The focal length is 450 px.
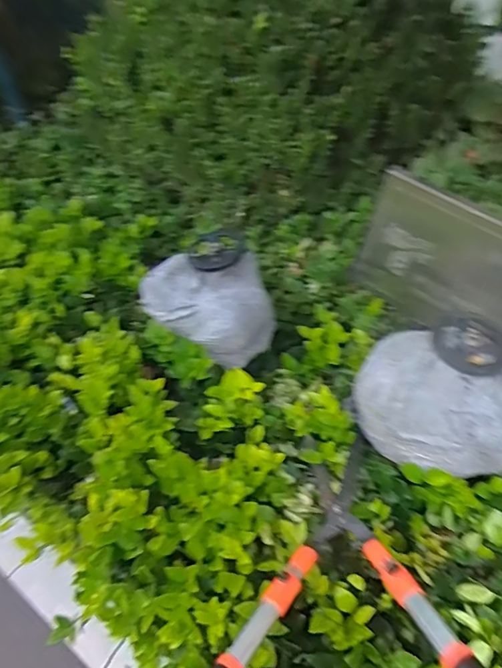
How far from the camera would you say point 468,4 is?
4.774 ft

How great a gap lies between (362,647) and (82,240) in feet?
4.039

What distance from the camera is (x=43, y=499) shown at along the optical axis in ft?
3.295

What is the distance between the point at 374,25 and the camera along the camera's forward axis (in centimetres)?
122.3

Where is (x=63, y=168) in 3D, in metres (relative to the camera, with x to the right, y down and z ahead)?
(-0.783, -0.693, 1.893)

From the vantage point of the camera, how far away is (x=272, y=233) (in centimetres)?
145.2

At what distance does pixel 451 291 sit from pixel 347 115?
0.588 m

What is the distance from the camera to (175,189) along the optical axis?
163.4 cm

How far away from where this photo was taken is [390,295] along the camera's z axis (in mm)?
1080

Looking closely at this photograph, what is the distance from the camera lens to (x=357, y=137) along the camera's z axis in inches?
50.93

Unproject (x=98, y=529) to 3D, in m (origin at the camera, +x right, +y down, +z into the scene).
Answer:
(-0.251, 0.323, 0.747)

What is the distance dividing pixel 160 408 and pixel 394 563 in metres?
0.553

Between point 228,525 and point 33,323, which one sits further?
point 33,323

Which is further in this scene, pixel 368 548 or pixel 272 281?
pixel 272 281

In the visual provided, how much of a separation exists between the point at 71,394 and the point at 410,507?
75.3 cm

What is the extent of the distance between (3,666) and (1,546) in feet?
1.128

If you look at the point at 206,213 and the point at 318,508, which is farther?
the point at 206,213

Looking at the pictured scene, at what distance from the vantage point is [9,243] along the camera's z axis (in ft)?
4.420

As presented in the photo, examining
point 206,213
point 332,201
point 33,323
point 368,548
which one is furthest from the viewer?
point 206,213

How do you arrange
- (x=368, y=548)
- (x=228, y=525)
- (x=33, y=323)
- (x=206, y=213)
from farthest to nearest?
(x=206, y=213), (x=33, y=323), (x=228, y=525), (x=368, y=548)

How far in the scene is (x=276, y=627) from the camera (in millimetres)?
729

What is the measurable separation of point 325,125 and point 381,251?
45.4 centimetres

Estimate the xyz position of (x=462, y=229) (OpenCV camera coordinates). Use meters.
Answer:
(0.424, -0.211, 0.909)
